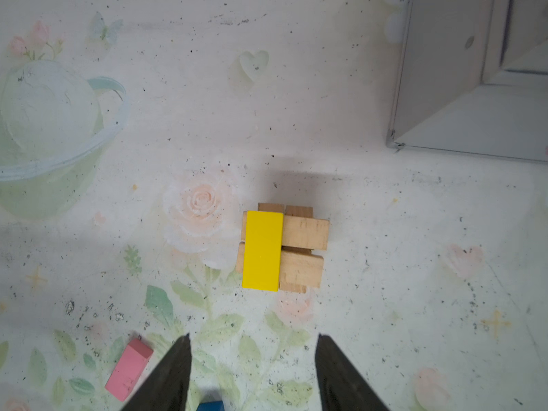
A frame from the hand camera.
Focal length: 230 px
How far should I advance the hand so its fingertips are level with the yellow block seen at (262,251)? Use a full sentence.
Along the gripper's pointing direction, the yellow block seen at (262,251) lies ahead of the fingertips by 9.1 centimetres.
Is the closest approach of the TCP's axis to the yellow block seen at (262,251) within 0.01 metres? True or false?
False
